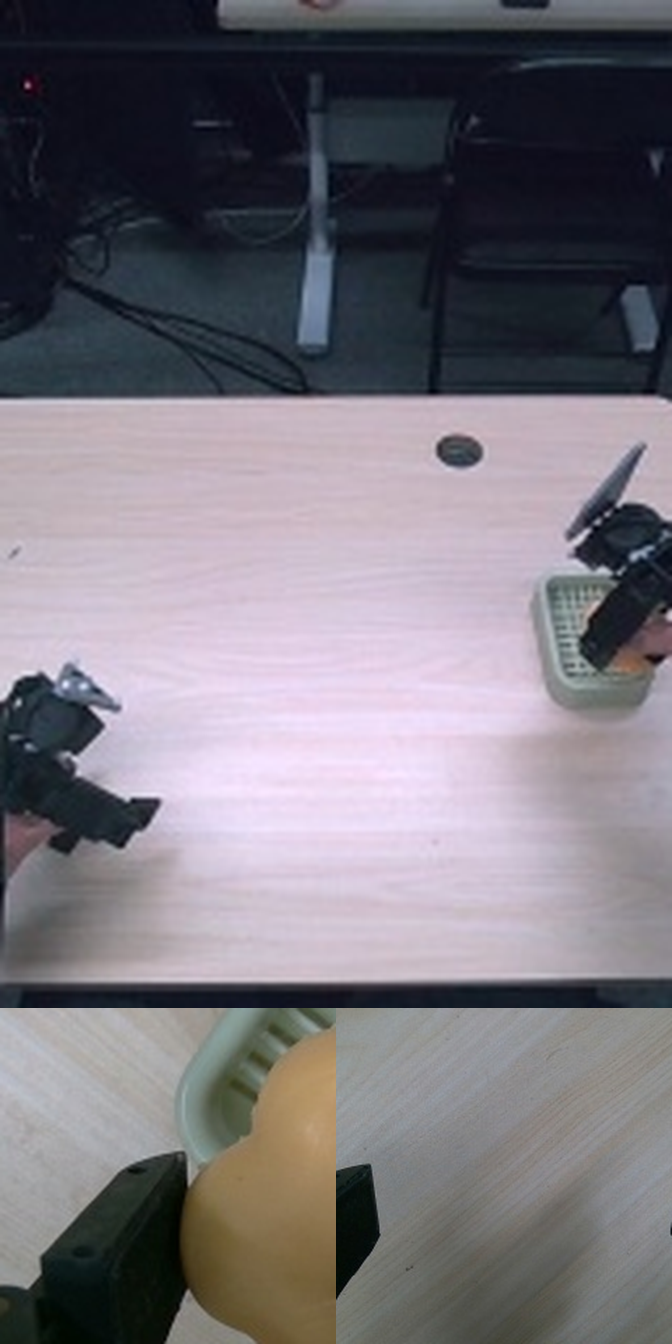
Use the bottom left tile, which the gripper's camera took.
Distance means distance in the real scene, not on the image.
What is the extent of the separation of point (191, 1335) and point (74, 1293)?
0.429 feet

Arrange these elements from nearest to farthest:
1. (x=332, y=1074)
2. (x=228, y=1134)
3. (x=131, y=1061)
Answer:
(x=332, y=1074) < (x=228, y=1134) < (x=131, y=1061)

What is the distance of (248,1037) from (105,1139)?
0.060 m

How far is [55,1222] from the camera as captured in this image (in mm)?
193

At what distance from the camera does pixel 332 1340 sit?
72 mm

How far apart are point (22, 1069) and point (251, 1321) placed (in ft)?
0.432

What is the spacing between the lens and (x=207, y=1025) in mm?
173

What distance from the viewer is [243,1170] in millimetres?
75

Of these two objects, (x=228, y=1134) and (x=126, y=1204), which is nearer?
(x=126, y=1204)

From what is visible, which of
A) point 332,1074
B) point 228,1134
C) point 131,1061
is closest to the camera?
point 332,1074

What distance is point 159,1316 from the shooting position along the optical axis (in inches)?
3.27

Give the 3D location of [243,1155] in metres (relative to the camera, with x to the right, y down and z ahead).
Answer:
(0.010, -0.003, 0.076)

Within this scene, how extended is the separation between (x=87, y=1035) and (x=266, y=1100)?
11.8 cm

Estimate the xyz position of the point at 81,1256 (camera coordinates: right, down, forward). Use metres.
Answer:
(-0.009, 0.009, 0.071)

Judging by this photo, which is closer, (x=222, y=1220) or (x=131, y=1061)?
(x=222, y=1220)

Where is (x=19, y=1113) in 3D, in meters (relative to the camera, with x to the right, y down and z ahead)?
(-0.043, -0.019, 0.188)

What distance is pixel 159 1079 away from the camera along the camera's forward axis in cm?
17.9

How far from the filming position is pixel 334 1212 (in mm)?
67

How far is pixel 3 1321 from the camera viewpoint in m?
0.069

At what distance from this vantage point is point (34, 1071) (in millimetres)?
185

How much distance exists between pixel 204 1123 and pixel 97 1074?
50 mm

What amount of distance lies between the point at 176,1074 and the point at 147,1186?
0.098 metres

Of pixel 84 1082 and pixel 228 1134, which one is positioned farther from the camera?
pixel 84 1082
